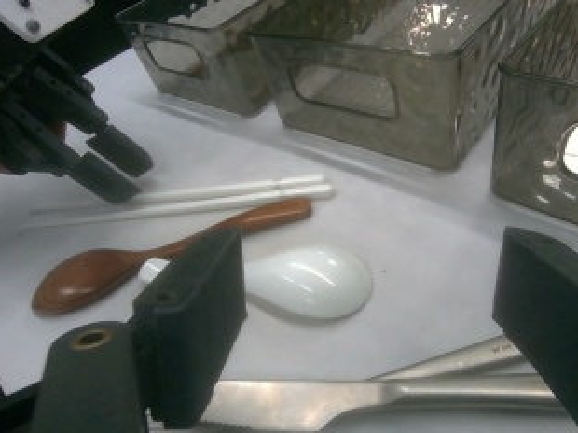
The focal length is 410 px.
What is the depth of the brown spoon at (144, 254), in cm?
24.5
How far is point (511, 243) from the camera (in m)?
0.092
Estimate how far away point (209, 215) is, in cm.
27.5
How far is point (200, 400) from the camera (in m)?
0.073
